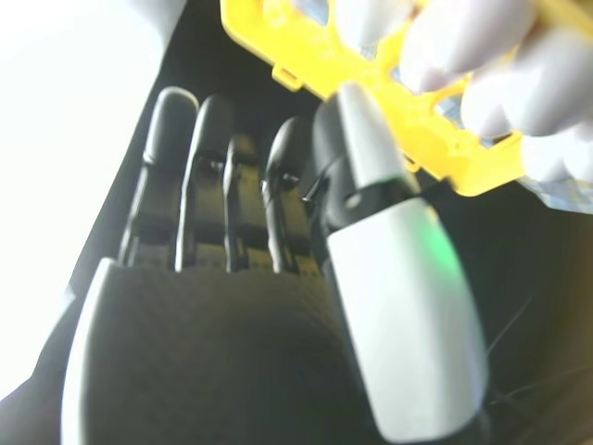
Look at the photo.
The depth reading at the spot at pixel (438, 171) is 29.4 centimeters.
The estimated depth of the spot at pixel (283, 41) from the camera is 27.1 centimeters.
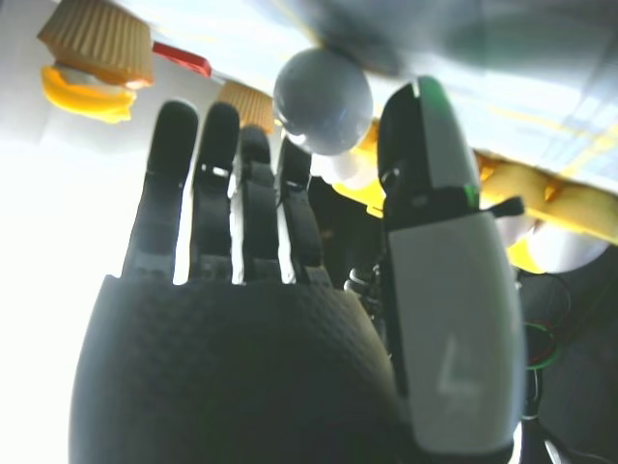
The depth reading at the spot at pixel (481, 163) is 23.8 centimeters.
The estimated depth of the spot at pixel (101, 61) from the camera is 21.0 centimeters.
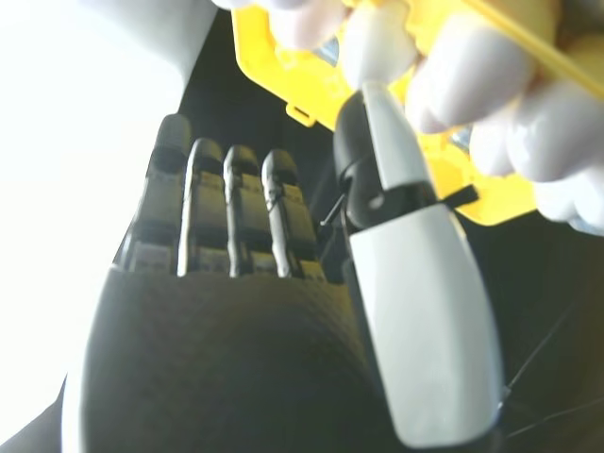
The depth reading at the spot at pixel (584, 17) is 11.8 centimeters.
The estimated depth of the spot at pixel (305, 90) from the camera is 28.3 centimeters.
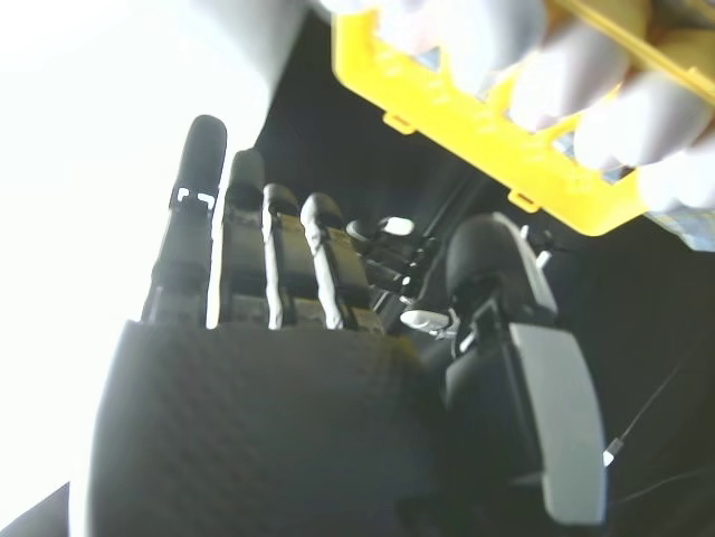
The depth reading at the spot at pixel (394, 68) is 33.1 centimeters.
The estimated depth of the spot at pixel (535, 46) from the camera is 17.1 centimeters.
